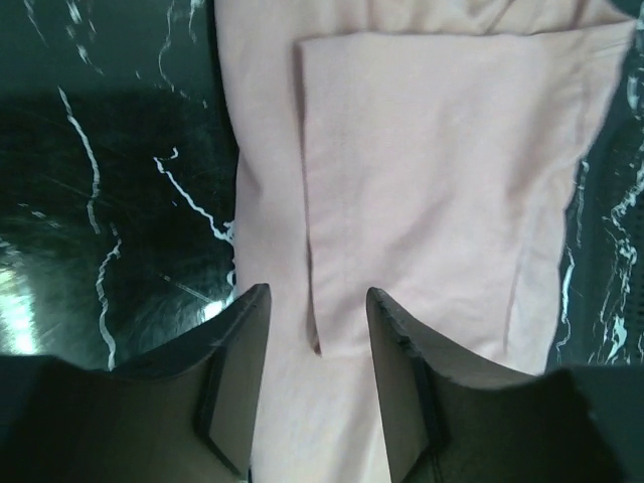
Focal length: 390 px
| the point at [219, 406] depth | 3 inches |
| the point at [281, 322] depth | 8 inches |
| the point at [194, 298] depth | 7 inches |
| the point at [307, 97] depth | 7 inches |
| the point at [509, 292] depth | 10 inches |
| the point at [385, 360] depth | 4 inches |
